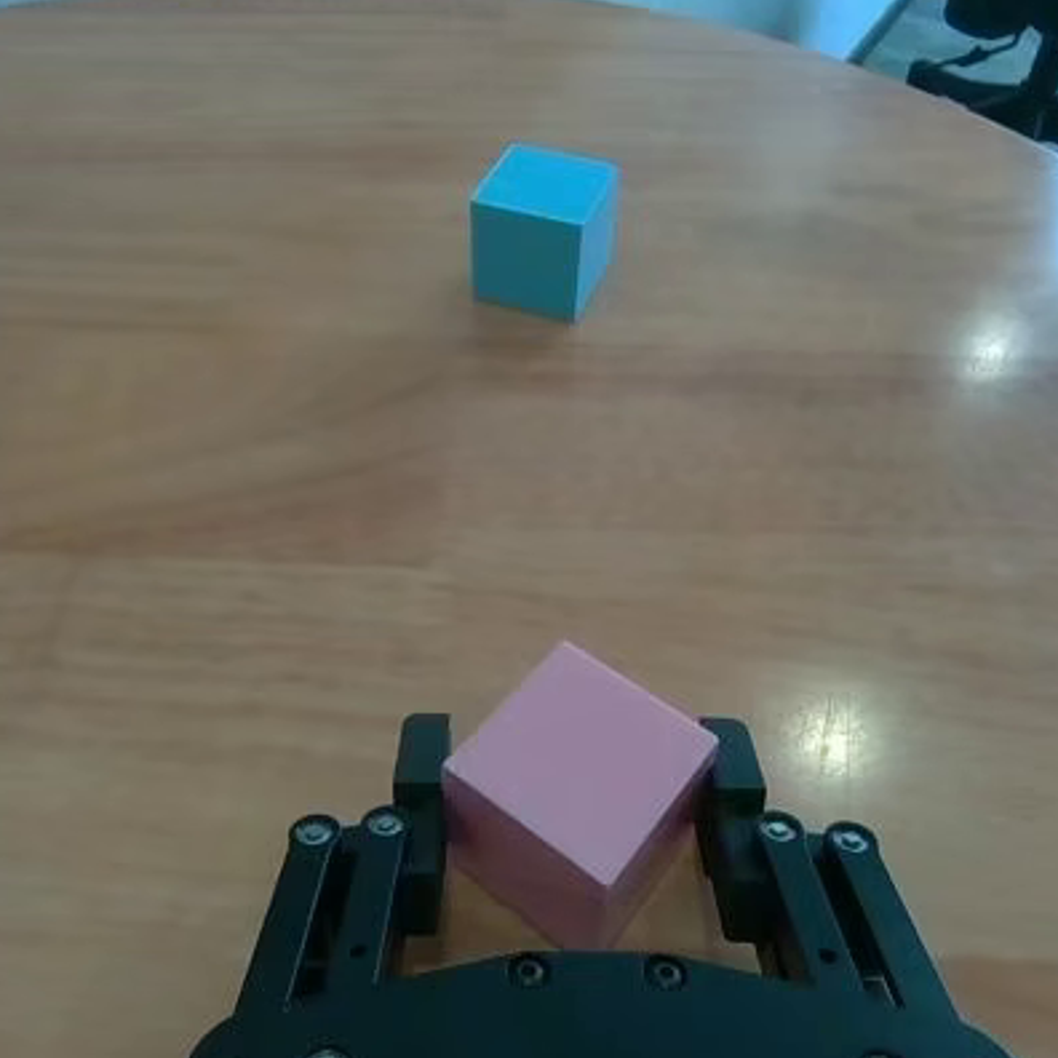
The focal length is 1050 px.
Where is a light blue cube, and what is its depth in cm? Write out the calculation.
Position in the image: (541, 212)
Edges: (525, 307), (557, 150)
Size in the image = sqrt((557 - 525)^2 + (307 - 150)^2) = 160 px
True size ≈ 4.2 cm
Depth = focal length * true size / size in the image = 1050 * 4.2 / 160 = 27.6 cm
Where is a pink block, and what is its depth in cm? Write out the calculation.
Position in the image: (570, 784)
Edges: (499, 898), (640, 687)
Size in the image = sqrt((640 - 499)^2 + (898 - 687)^2) = 254 px
True size ≈ 4.1 cm
Depth = focal length * true size / size in the image = 1050 * 4.1 / 254 = 16.9 cm
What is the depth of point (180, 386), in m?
0.259
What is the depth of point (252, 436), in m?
0.246
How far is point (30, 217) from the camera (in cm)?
30.9
